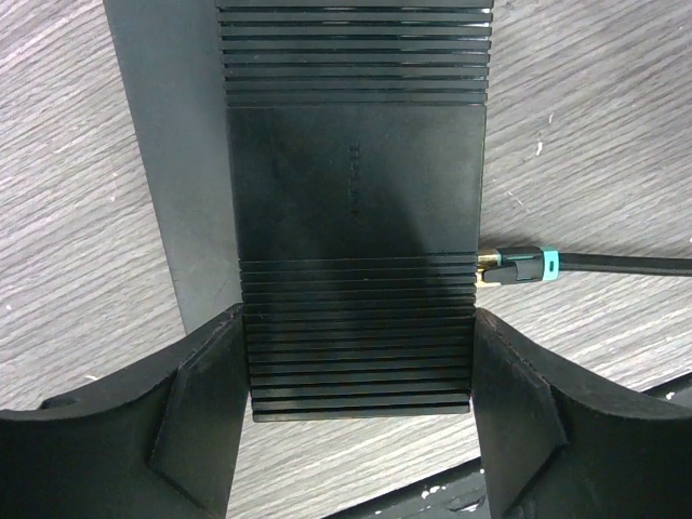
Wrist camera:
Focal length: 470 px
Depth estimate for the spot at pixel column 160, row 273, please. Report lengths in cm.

That's 18.3 centimeters.

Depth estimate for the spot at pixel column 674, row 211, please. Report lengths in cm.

That's 17.1 centimeters.

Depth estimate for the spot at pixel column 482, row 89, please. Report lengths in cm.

That's 11.6 centimeters.

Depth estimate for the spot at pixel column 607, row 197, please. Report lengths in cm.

That's 17.0 centimeters.

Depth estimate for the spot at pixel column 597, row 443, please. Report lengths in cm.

That's 6.5 centimeters.

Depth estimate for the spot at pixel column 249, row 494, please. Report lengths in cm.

That's 21.3 centimeters.

